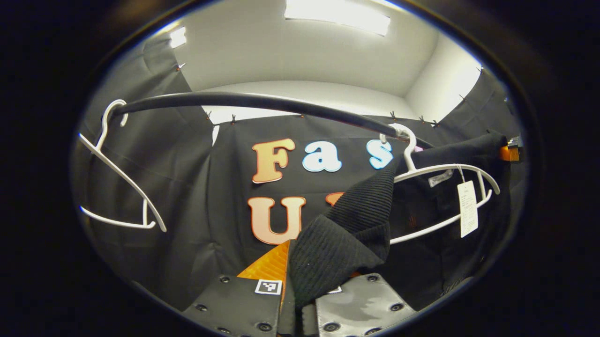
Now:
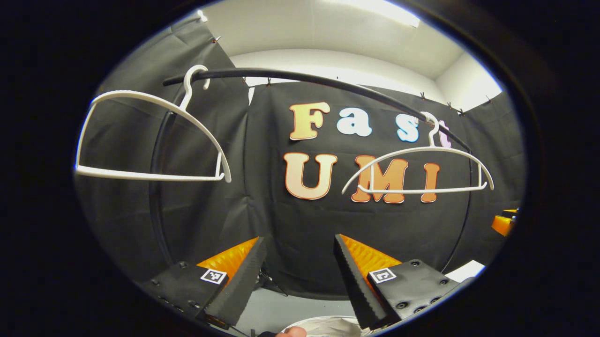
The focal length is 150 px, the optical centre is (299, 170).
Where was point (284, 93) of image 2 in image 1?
[247, 131]
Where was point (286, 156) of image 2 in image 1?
[250, 201]
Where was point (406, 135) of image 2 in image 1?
[380, 162]
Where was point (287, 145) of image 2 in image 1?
[251, 189]
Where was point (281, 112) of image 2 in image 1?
[244, 153]
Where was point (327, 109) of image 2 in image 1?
[292, 146]
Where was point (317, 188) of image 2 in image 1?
[287, 233]
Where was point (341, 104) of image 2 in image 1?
[307, 139]
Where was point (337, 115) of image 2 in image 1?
[303, 152]
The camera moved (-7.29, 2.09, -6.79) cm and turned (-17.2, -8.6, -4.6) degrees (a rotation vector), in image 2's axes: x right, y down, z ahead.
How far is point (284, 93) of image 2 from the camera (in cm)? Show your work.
Match in image 1: (247, 131)
Lens distortion: too large to triangulate
Depth by eye ≈ 94.9 cm
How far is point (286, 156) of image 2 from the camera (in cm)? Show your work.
Match in image 1: (250, 201)
Lens distortion: too large to triangulate
Depth by eye ≈ 89.8 cm
